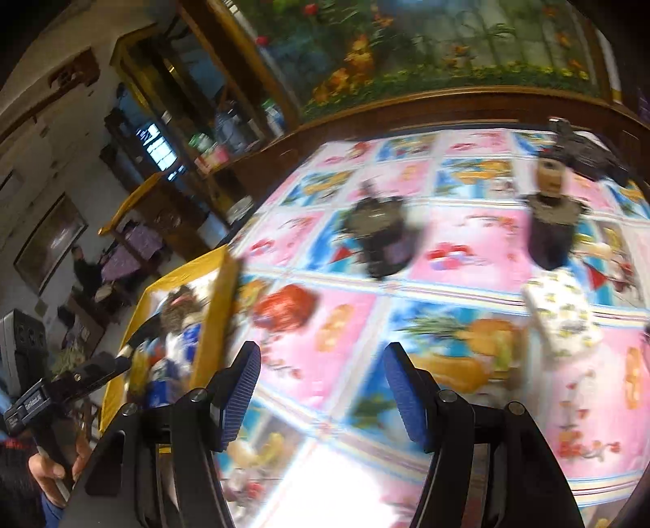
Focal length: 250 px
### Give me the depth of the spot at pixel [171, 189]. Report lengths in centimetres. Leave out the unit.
307.3

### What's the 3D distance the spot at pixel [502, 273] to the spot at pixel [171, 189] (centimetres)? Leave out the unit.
399.9

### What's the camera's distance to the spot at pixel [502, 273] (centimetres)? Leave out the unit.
19.0

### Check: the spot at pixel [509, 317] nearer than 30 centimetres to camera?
Yes.

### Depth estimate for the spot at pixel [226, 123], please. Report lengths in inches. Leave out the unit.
54.8

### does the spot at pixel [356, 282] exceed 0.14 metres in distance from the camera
Yes.

